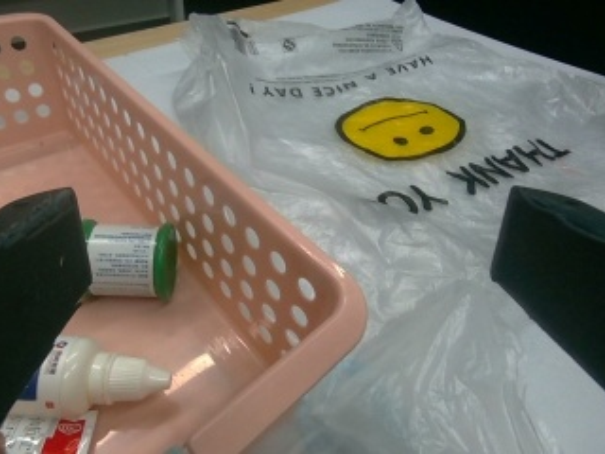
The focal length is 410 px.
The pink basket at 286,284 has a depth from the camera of 15 centimeters.
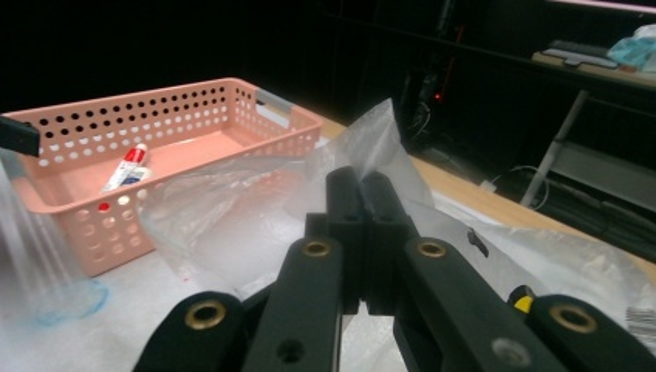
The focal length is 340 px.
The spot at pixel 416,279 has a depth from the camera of 6 centimeters.
